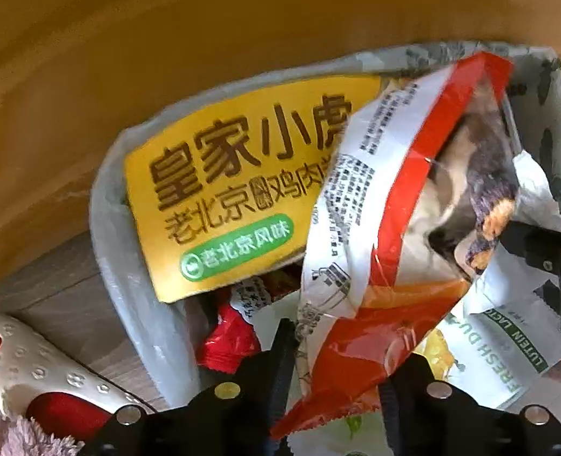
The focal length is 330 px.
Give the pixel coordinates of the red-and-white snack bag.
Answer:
(390, 229)

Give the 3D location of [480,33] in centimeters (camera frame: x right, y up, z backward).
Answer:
(10.5, 11.2, -13.8)

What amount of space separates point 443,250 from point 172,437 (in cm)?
9.3

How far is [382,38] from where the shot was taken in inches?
5.12

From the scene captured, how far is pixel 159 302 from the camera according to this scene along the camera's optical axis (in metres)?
0.12

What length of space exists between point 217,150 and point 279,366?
0.08 metres

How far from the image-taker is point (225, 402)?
0.08 metres

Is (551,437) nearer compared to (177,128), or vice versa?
(551,437)

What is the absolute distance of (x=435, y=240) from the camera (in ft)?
0.29

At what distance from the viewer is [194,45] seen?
0.329ft

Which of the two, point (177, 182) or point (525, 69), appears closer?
point (177, 182)

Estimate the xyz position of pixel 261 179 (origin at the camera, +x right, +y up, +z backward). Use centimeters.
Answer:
(-0.7, 1.8, -12.1)

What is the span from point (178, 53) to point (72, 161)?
7.6 cm

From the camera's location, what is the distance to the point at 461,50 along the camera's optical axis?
0.458ft

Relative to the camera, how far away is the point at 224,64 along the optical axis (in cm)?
11.7

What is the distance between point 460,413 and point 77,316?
0.32 meters

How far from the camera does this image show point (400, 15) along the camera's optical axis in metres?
0.12

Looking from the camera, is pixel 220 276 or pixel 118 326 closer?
pixel 220 276
